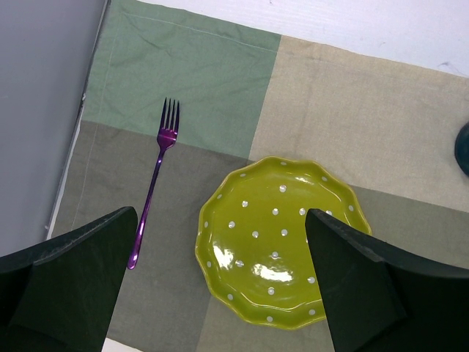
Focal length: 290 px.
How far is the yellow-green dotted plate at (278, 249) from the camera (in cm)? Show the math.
Real size: about 19.1 cm
Edges: (236, 313), (317, 164)
Size in the image = sqrt((317 - 236)^2 + (313 - 164)^2) = 170 px
Distance from the camera = focal length * real size / size in the image = 290 * 19.1 / 170 = 32.6 cm
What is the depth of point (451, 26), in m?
0.333
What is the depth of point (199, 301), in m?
0.340
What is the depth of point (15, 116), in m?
0.317
